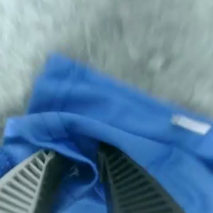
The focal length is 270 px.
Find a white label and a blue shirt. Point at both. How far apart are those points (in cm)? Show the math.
White label: pixel (189, 124), depth ~ 14.2 cm
Blue shirt: pixel (140, 144), depth ~ 13.6 cm
Difference across the image ~ 2.8 cm
Depth difference = 14.2 - 13.6 = 0.6 cm
Total distance = sqrt(difference across the image**2 + depth difference**2) = sqrt(2.8**2 + 0.6**2) = 2.9 cm
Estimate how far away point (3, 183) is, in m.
0.099
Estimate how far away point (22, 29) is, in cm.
14.1
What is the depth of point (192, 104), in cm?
15.1
